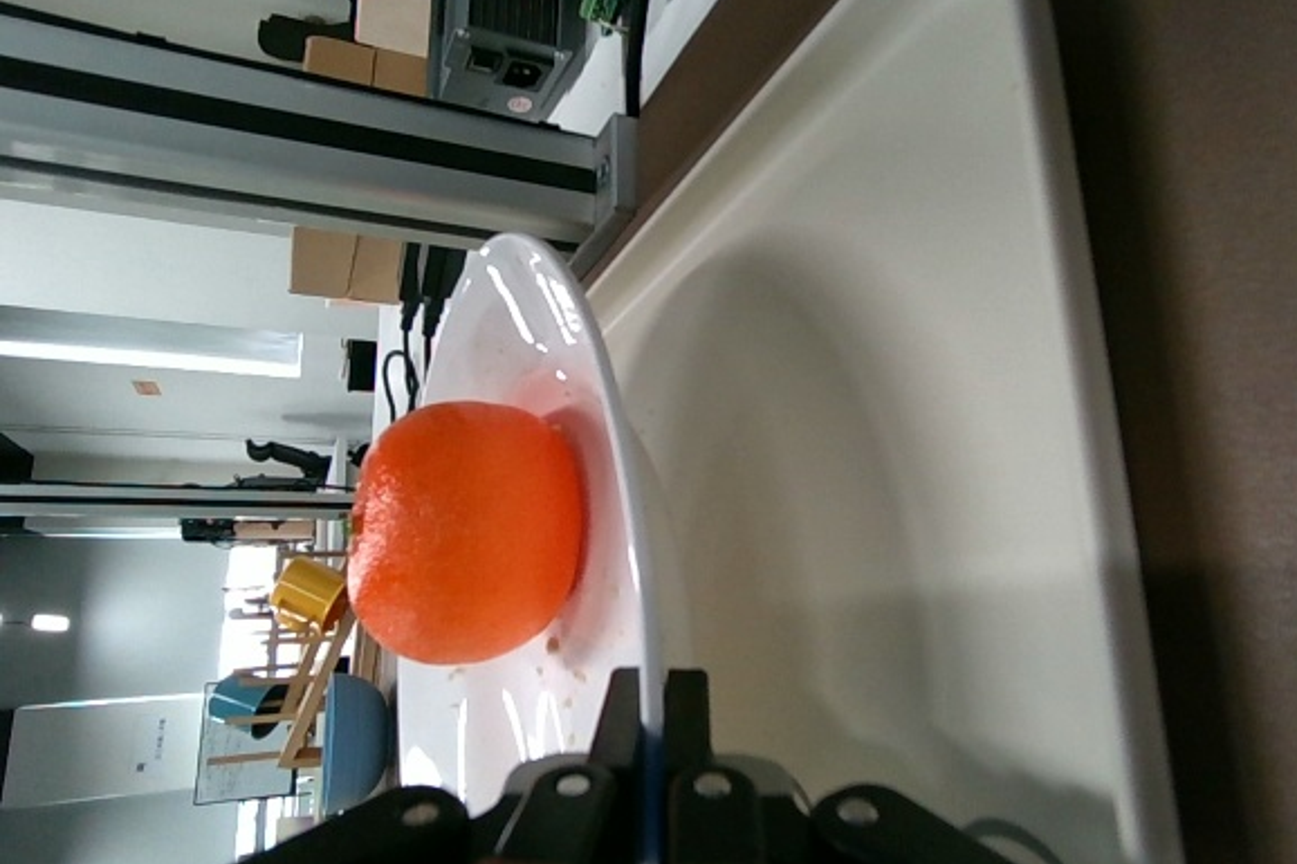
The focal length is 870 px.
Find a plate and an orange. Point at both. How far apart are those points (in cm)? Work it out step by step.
Plate: at (521, 342), depth: about 24.8 cm
Orange: at (465, 550), depth: about 21.1 cm
Offset in the image plane: about 5.4 cm
Depth offset = 24.8 - 21.1 = 3.7 cm
Total distance = sqrt(offset in the image plane^2 + depth offset^2) = sqrt(5.4^2 + 3.7^2) = 6.5 cm
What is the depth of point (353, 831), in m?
0.11
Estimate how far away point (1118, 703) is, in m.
0.11
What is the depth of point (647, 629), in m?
0.14
